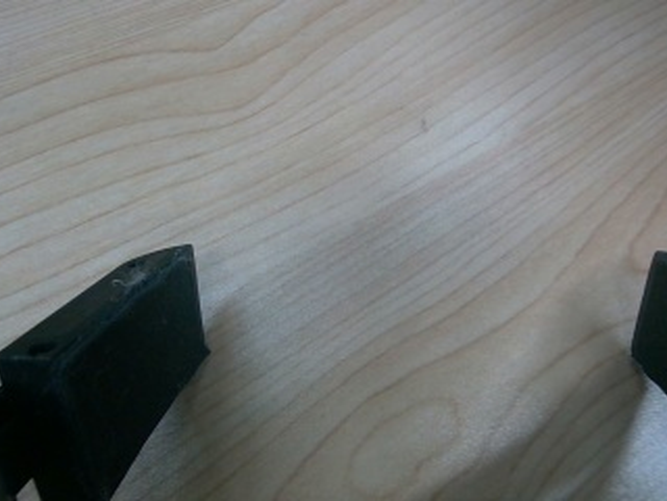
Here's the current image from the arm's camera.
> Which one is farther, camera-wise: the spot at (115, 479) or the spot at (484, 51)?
The spot at (484, 51)
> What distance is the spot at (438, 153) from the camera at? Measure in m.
0.117 m
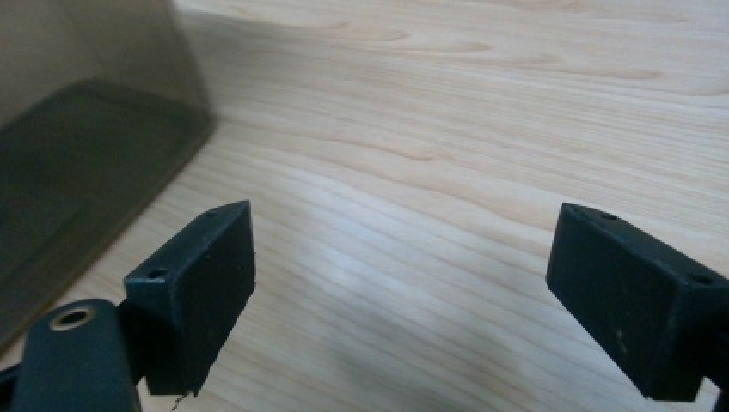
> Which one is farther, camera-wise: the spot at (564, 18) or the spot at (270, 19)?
The spot at (270, 19)
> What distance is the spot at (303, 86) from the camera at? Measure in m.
0.207 m
